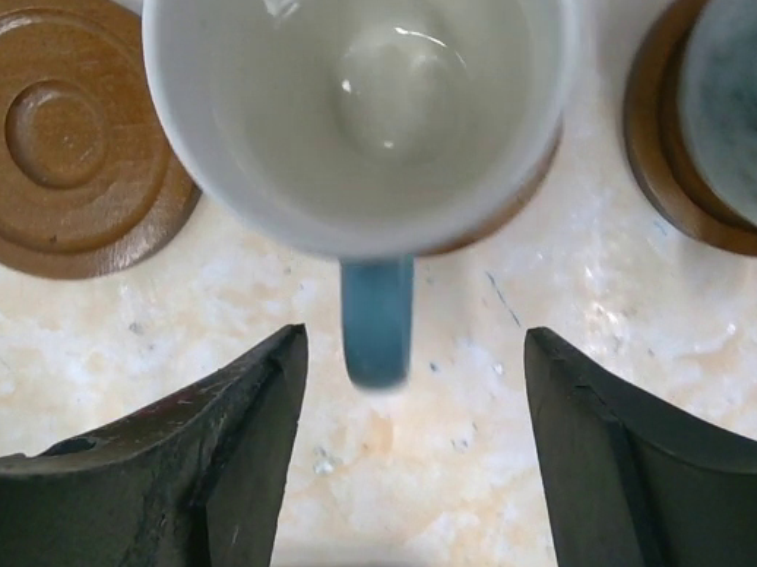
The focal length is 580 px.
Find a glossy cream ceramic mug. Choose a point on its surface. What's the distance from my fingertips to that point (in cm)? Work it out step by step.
Where the fingertips would meet: pixel (416, 337), depth ~ 14.9 cm
Glossy cream ceramic mug: pixel (361, 65), depth ~ 19.4 cm
Forward = object depth - fingertip depth = 19.4 - 14.9 = 4.5 cm
Right of the fingertips ~ -2.0 cm
Down from the fingertips ~ -8.6 cm
Straight-line distance = sqrt(forward**2 + right**2 + down**2) = sqrt(4.5**2 + (-2.0)**2 + (-8.6)**2) = 9.9 cm
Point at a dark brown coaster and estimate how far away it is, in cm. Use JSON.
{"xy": [78, 189], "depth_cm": 21.6}
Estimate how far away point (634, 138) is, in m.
0.206
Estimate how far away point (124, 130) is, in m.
0.212
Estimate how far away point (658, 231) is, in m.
0.219
